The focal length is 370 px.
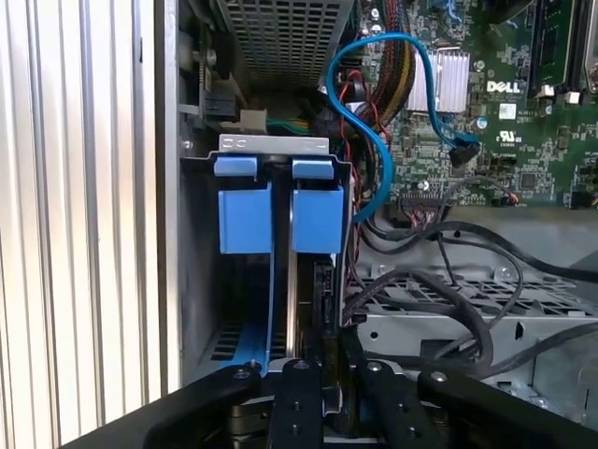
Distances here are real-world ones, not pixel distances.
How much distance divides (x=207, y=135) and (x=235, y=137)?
0.081ft

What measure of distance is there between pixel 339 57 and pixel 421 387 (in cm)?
15.1

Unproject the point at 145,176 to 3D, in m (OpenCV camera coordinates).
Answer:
(-0.124, -0.043, 0.298)

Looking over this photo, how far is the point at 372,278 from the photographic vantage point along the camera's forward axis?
0.993 ft

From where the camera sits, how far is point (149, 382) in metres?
0.317

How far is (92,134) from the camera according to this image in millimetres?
291

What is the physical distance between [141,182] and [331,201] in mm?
204

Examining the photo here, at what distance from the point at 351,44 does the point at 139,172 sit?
201mm

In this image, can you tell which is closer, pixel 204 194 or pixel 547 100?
pixel 204 194

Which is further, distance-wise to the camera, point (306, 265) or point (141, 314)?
point (141, 314)

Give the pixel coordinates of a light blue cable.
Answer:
(372, 39)

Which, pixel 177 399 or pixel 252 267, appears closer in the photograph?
pixel 177 399

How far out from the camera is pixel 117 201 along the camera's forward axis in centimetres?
29.8

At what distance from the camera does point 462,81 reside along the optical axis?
0.902 ft

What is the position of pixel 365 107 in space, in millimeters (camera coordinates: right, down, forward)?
(42, -76, 229)

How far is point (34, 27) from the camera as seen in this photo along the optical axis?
0.918 ft

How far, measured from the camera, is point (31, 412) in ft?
1.031

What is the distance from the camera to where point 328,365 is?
133 mm

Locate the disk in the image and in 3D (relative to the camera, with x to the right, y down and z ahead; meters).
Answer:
(291, 313), at (-0.003, 0.038, 0.165)
